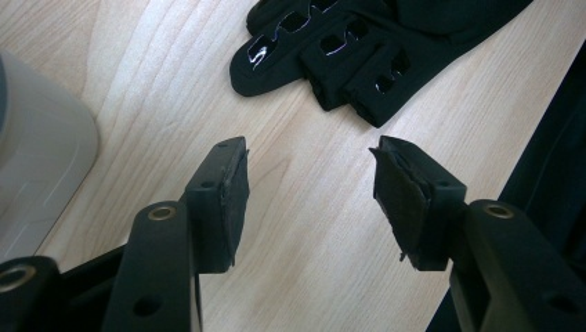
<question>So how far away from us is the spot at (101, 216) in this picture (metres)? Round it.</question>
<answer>Roughly 0.16 metres from the viewpoint.</answer>
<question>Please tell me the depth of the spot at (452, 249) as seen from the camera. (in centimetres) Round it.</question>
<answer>Around 8 centimetres.</answer>
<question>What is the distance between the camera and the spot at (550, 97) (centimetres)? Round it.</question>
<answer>Close to 20 centimetres.</answer>
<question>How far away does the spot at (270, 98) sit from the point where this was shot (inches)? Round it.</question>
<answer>I'd say 7 inches.</answer>
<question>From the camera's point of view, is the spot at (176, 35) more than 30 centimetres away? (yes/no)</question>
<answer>no</answer>
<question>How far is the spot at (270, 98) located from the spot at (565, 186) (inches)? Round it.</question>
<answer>I get 8 inches.</answer>
